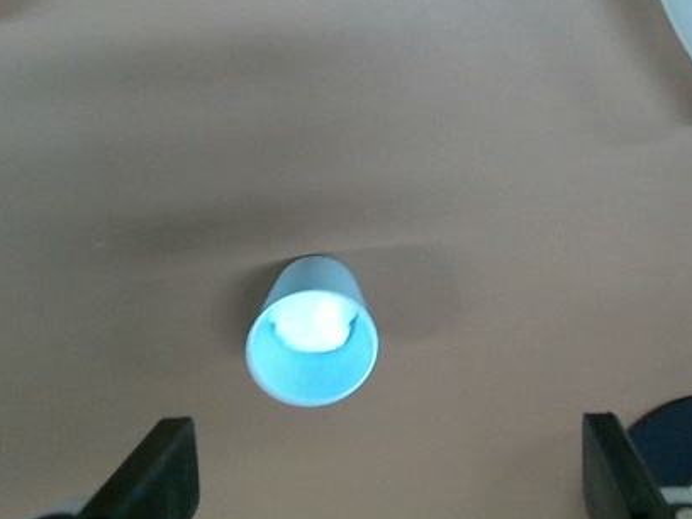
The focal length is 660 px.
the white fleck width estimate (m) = 0.054
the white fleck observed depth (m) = 0.441
